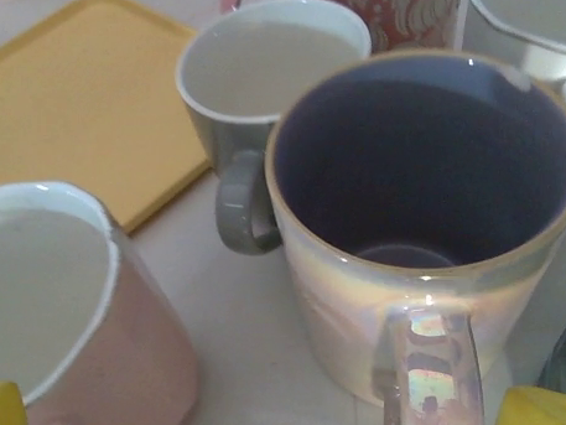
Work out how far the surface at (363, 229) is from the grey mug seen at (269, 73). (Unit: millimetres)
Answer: About 83 millimetres
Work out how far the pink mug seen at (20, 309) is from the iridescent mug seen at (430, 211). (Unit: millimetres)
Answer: About 176 millimetres
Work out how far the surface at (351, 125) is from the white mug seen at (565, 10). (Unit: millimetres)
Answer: About 89 millimetres
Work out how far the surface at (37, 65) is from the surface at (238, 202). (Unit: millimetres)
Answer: About 333 millimetres
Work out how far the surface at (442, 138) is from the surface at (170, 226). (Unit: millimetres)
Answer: About 166 millimetres
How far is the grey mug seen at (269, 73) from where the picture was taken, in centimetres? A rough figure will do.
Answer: About 22 centimetres
